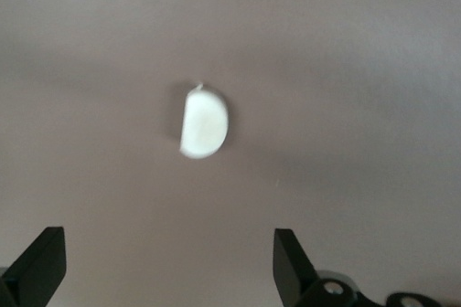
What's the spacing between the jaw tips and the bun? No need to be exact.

7 in

